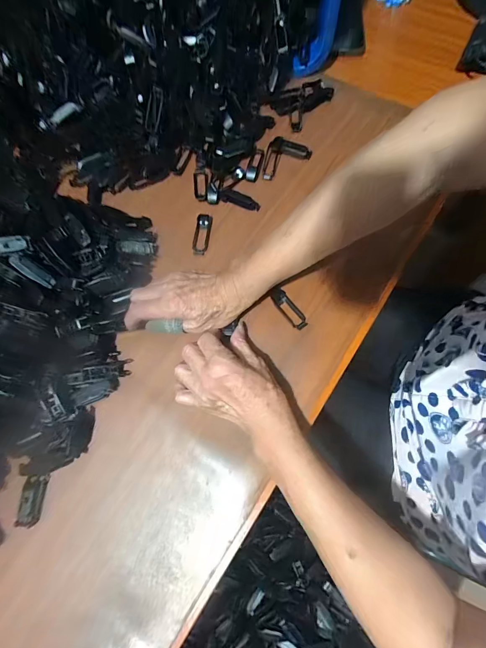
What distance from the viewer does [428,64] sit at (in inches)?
21.23

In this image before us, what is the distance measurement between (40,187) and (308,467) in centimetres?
49.7

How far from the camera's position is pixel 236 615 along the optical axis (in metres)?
0.648

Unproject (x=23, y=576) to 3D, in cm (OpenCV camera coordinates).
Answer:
(-22.0, 25.3, 33.1)

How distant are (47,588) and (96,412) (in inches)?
6.64

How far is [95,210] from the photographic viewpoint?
0.448 metres

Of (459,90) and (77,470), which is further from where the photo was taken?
(77,470)

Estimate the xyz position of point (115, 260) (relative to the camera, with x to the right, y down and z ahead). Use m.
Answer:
(-0.158, -0.079, 0.411)

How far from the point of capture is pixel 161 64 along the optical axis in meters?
0.458

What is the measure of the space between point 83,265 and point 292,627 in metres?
0.752

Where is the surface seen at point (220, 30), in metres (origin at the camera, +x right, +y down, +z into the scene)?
(-0.031, -0.410, 0.462)

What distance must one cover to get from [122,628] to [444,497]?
0.329 meters

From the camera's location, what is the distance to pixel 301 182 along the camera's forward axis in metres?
0.468

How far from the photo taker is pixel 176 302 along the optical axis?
1.147 ft

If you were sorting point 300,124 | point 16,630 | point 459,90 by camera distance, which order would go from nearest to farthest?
point 459,90 < point 16,630 < point 300,124

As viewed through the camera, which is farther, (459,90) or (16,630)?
(16,630)

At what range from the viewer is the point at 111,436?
36.8cm

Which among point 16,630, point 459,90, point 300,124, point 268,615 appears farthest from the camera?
point 268,615

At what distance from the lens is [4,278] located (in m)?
0.355

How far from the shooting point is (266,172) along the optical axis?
1.535ft

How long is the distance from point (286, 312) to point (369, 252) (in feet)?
0.423

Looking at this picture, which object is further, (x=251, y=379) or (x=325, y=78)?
(x=325, y=78)

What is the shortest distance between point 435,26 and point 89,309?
0.732 metres
